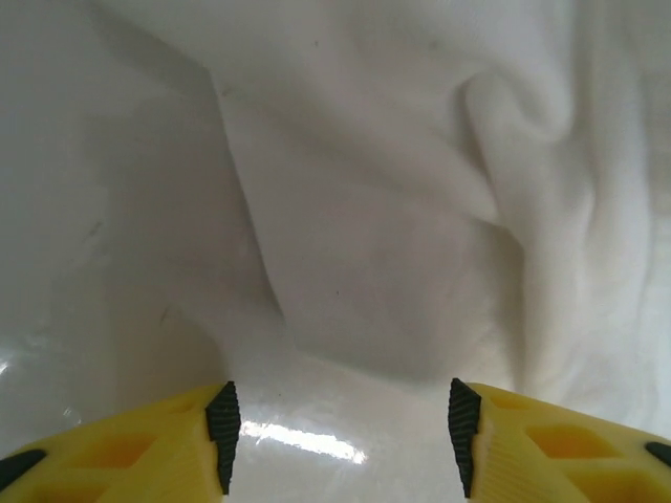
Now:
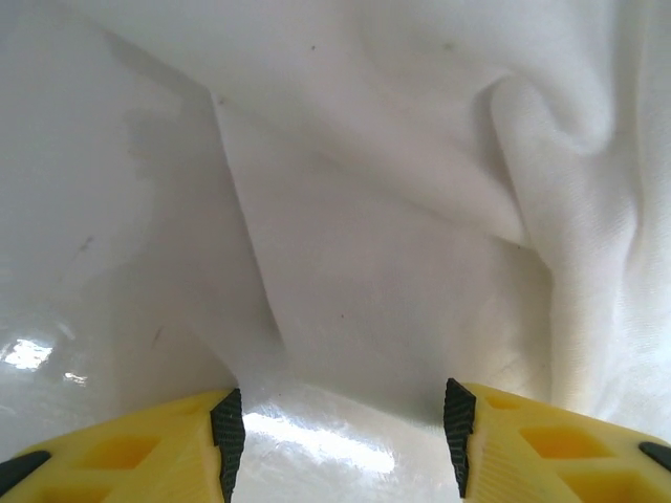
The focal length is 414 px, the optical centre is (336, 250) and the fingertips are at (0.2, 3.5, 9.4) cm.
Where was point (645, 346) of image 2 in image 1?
[602, 312]
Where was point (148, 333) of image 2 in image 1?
[149, 320]
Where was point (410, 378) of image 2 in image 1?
[401, 348]
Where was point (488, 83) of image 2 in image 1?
[465, 77]
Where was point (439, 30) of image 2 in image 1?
[427, 29]
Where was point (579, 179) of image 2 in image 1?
[544, 163]
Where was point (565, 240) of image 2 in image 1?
[534, 218]
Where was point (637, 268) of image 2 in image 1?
[596, 241]
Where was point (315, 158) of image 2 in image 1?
[314, 145]
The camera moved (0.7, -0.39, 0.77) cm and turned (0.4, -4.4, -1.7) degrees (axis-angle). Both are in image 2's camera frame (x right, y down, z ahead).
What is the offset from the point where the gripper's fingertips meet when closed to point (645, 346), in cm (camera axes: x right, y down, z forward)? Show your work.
In image 1: (602, 312)
Lens distortion: small
Without the rotation = (602, 312) rotated by (-0.4, 4.4, 1.7) degrees = (648, 327)
Disparity in y = 327 - 346 = -19 px
Pixels from centre = 327 - 250 = 77 px
Depth = (focal length * move down - pixels from centre * move ahead) / disparity = (414 * (-0.39) - 77 * 0.77) / (-19) = (-161.46 - 59.29) / (-19) = -220.75 / (-19) = 11.6 cm
Right of the camera = (x - centre x) * depth / focal length = (645 - 336) * 11.6 / 414 = 8.7 cm
Down from the camera = (y - centre y) * depth / focal length = (346 - 250) * 11.6 / 414 = 2.7 cm
Offset = (right, down, depth) - fingertips = (8.7, 2.7, 11.6) - (0.2, 3.5, 9.4) = (8.5, -0.8, 2.2) cm
Would closing now pinch that exact spot? no
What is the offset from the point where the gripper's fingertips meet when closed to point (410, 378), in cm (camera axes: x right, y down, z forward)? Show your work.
In image 1: (401, 348)
Lens distortion: small
Without the rotation = (401, 348) rotated by (-0.4, 4.4, 1.7) degrees = (431, 355)
Disparity in y = 355 - 378 = -23 px
Pixels from centre = 355 - 250 = 105 px
Depth = (focal length * move down - pixels from centre * move ahead) / disparity = (414 * (-0.39) - 105 * 0.77) / (-23) = (-161.46 - 80.85) / (-23) = -242.31 / (-23) = 10.5 cm
Right of the camera = (x - centre x) * depth / focal length = (410 - 336) * 10.5 / 414 = 1.9 cm
Down from the camera = (y - centre y) * depth / focal length = (378 - 250) * 10.5 / 414 = 3.2 cm
Offset = (right, down, depth) - fingertips = (1.9, 3.2, 10.5) - (0.2, 3.5, 9.4) = (1.7, -0.3, 1.1) cm
Would closing now pinch that exact spot? maybe
